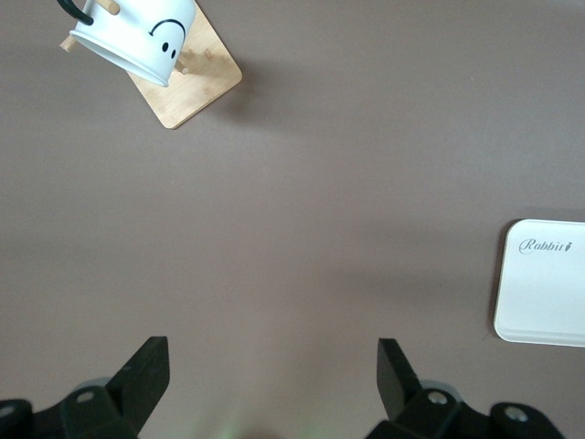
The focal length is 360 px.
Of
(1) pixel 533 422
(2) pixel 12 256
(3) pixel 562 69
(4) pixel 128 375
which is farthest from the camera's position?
(2) pixel 12 256

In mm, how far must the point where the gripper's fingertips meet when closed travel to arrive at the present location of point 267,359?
534

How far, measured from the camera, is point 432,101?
23.01 inches

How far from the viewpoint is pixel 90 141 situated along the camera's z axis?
619 mm

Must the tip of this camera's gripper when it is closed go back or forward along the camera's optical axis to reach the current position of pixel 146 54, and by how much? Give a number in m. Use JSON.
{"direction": "forward", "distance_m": 0.162}

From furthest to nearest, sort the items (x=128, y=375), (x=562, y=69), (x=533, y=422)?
1. (x=562, y=69)
2. (x=128, y=375)
3. (x=533, y=422)

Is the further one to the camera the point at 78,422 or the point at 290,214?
the point at 290,214

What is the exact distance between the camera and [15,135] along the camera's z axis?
24.52 inches

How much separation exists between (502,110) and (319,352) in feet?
1.722

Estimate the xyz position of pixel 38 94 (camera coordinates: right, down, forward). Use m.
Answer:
(-0.447, -0.224, 0.611)

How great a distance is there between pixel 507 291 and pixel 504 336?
0.083 meters

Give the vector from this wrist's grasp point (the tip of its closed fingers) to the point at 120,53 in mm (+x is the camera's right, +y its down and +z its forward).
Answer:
(-147, -215, 152)

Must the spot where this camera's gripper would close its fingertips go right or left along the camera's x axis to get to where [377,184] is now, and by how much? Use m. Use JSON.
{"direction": "right", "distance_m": 0.150}

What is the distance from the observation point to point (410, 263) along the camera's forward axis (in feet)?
2.046

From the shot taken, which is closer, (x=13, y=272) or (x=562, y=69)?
(x=562, y=69)

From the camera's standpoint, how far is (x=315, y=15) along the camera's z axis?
0.574m

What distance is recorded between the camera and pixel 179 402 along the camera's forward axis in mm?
681

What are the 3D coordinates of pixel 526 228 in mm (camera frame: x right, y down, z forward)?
(397, 8, 603)

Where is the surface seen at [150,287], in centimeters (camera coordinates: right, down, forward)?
(-26.8, 11.9, 65.1)

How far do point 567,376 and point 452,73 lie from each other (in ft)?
1.895

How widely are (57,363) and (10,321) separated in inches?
4.66

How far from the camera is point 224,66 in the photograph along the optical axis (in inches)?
22.96

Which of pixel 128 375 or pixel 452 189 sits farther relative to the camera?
pixel 452 189

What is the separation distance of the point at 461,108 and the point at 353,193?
0.740ft

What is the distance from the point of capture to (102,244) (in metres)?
0.644

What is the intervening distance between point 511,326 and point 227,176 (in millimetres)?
571

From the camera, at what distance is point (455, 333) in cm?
63.7
